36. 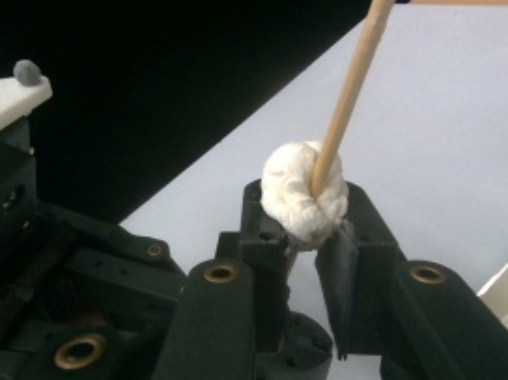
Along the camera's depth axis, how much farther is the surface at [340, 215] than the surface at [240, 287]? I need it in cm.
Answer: 2.2 centimeters
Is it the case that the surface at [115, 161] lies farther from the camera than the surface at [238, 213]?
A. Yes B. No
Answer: A
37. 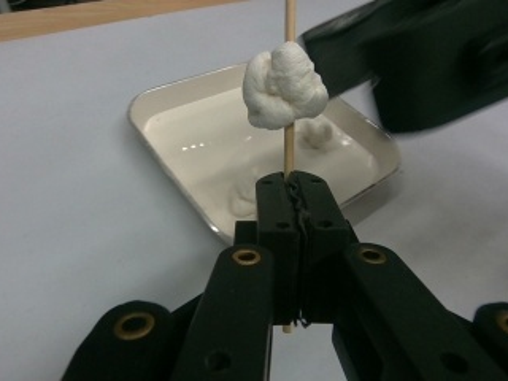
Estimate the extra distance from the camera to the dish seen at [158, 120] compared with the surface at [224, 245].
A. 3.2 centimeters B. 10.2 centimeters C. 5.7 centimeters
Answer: C
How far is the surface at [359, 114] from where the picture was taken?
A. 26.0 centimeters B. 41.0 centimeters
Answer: A
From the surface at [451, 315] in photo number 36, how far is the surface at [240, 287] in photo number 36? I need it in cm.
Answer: 3.3 centimeters
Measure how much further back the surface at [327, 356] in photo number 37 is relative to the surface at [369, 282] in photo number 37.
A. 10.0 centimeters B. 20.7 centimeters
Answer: A
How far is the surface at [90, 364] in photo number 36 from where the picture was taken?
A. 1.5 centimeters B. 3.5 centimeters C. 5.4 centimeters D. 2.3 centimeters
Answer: C
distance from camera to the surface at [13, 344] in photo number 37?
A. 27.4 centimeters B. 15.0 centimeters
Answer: B
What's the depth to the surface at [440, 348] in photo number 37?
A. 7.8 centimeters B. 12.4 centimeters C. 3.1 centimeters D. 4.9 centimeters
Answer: D
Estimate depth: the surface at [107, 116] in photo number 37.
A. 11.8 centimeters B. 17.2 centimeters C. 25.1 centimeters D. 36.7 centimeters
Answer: C
